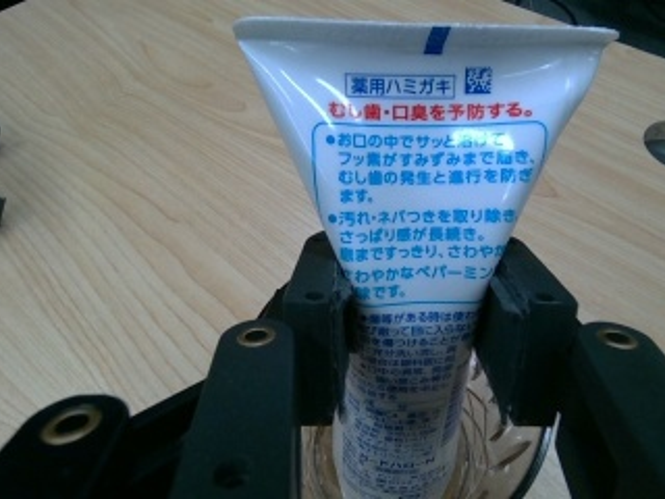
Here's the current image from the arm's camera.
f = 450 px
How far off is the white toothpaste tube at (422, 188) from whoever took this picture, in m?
Approximately 0.08 m.

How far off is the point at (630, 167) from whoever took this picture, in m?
Approximately 0.26 m.

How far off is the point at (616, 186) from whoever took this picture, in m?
Approximately 0.26 m.

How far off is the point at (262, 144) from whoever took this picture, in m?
Approximately 0.31 m.

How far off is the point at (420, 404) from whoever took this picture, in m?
Approximately 0.09 m.

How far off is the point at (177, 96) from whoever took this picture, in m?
Approximately 0.35 m.

